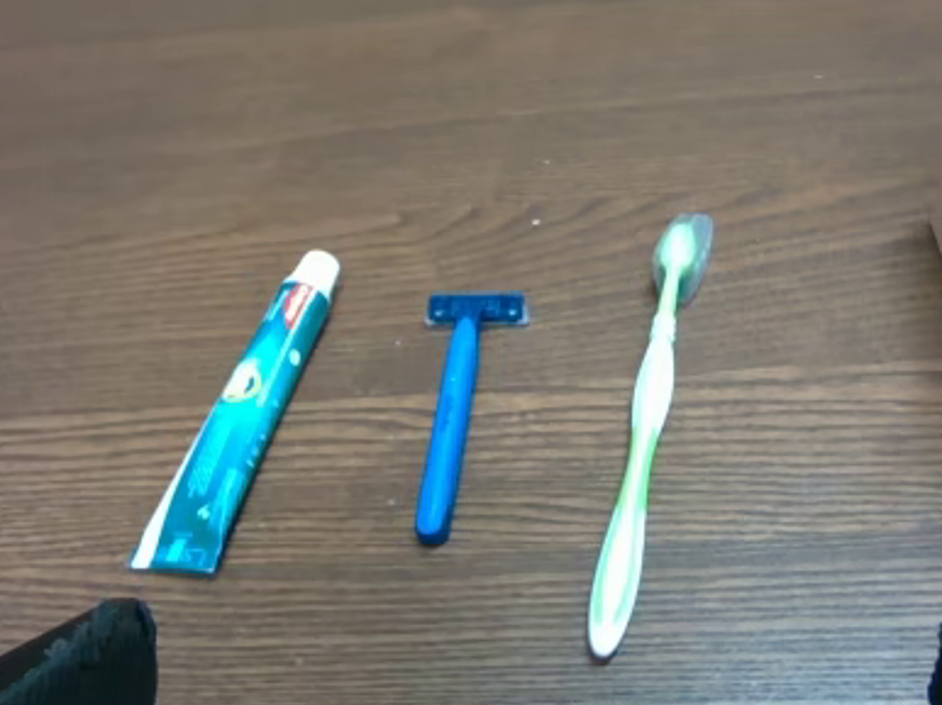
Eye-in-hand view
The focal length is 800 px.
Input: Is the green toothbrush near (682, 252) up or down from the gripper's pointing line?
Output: Down.
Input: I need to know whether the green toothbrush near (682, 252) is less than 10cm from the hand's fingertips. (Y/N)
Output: N.
